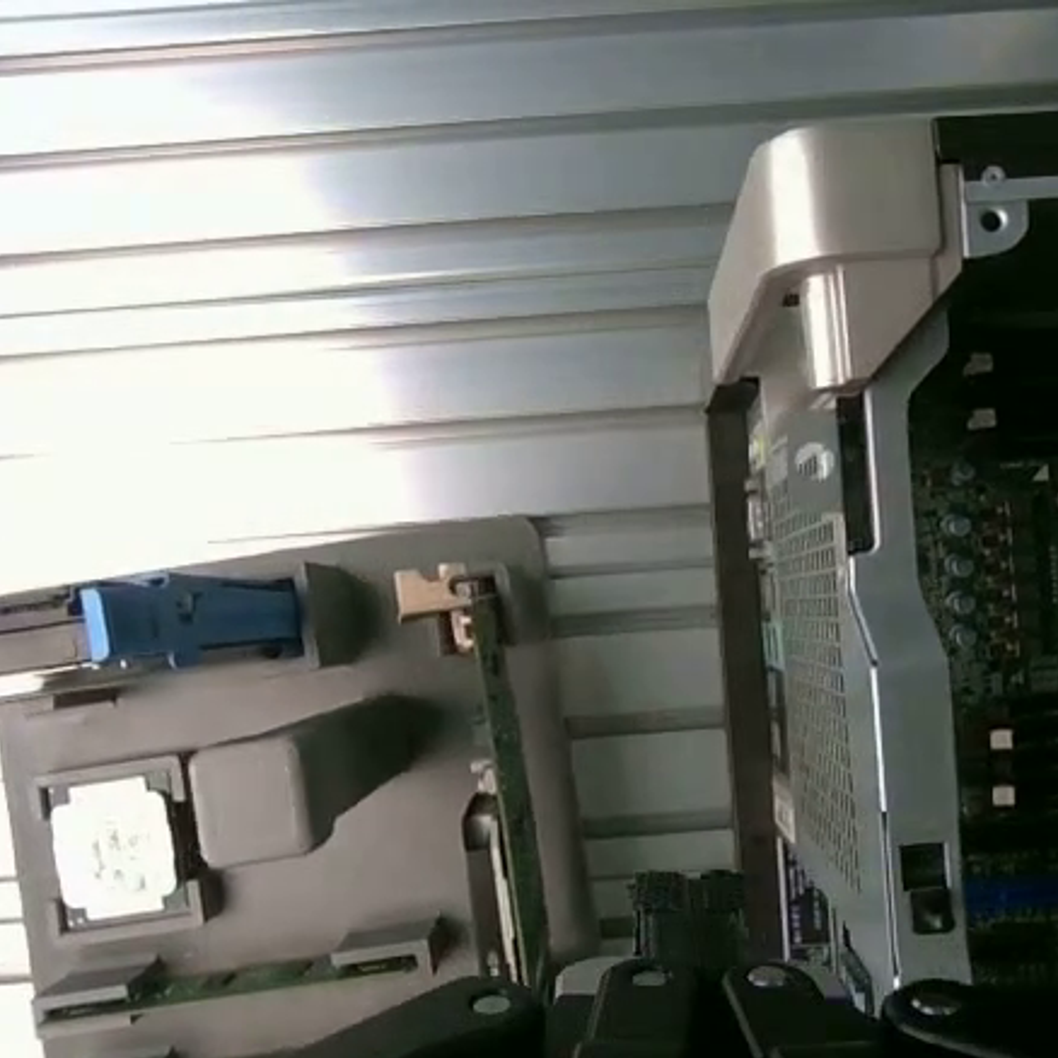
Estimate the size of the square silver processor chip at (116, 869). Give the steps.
Actual size ≈ 5.0 cm
Endpoints: (104, 783), (124, 917)
Size in pixels = √((124 - 104)² + (917 - 783)²) = 135 px
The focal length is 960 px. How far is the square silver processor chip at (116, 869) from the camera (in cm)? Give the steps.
Distance from the camera = focal length · actual size / size in pixels = 960 · 5.0 / 135 = 35.6 cm
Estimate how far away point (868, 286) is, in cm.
20.8
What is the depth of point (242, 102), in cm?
37.3
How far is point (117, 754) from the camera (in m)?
0.360
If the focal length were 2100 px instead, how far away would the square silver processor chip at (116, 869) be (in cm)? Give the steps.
Distance from the camera = focal length · actual size / size in pixels = 2100 · 5.0 / 135 = 77.8 cm
